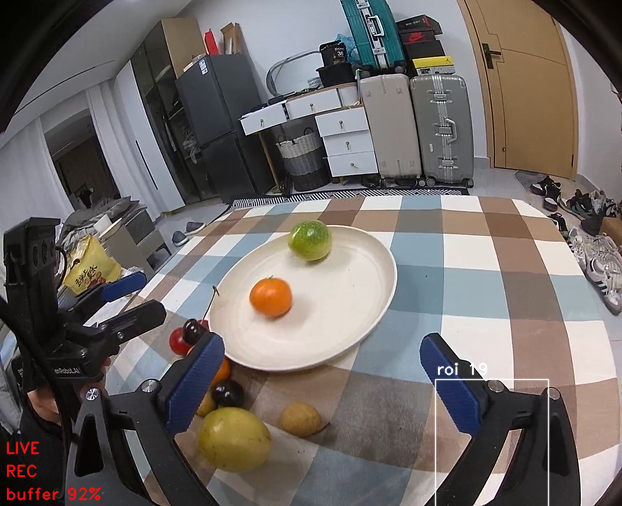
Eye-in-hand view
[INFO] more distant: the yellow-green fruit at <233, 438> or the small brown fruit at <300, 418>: the small brown fruit
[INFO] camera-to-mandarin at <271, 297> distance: 25.0cm
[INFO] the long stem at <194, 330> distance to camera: 21.4cm
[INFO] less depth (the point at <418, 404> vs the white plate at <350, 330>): the point at <418, 404>
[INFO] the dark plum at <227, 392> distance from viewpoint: 18.3cm
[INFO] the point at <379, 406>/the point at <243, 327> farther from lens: the point at <243, 327>
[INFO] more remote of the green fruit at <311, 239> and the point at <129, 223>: the point at <129, 223>
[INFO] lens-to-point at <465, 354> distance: 17.7cm
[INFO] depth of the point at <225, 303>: 28.9cm
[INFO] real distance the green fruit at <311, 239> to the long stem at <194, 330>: 17.4cm
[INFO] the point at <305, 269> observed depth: 32.6cm
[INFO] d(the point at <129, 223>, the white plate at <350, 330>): 206.1cm
